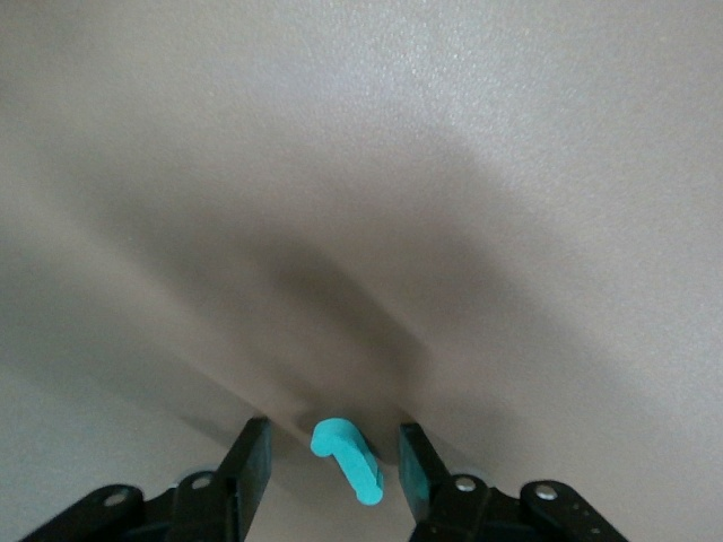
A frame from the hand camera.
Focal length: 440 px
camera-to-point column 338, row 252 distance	133 millimeters
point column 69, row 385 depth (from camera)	150 millimeters
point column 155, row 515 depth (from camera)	108 millimeters
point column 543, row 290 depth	133 millimeters
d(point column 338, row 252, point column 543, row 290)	64 millimeters
